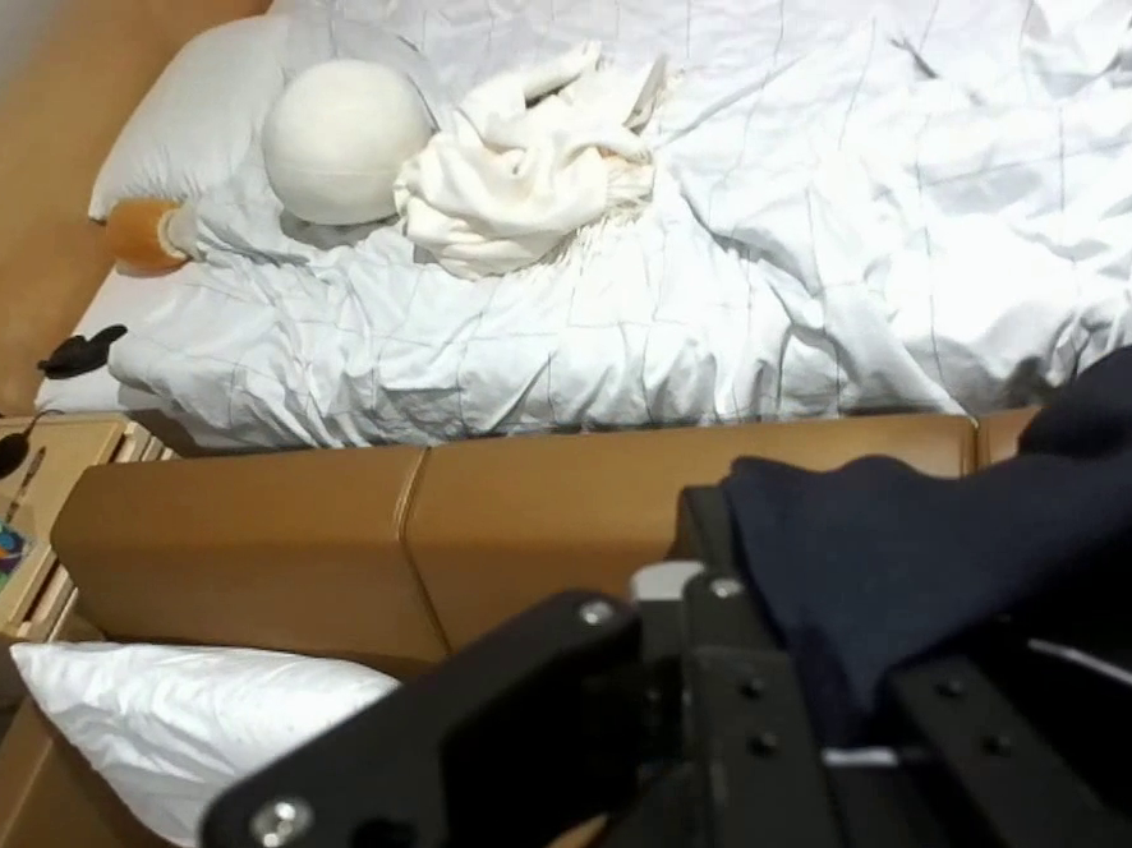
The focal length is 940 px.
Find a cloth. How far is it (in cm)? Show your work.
Pixel: (529, 167)
Endpoints: (401, 226), (655, 100)
Span in pixels = sqrt((655 - 401)**2 + (226 - 100)**2) = 284 px
Real span ~ 48.7 cm
Depth = focal length * real span / span in pixels = 940 * 48.7 / 284 = 161.2 cm
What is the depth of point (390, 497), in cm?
109.7
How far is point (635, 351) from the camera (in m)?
1.340
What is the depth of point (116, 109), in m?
2.206
